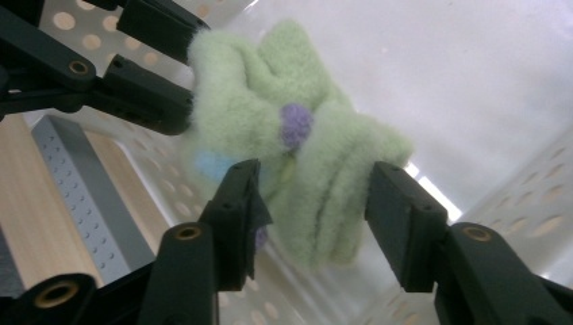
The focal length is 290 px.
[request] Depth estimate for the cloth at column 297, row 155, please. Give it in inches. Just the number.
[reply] 3.9
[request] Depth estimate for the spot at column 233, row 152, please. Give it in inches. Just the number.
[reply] 3.9
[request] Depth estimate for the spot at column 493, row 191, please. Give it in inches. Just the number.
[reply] 5.6
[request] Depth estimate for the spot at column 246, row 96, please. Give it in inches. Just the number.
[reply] 4.1
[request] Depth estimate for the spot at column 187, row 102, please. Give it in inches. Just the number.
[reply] 3.9
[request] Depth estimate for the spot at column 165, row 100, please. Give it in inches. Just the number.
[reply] 3.8
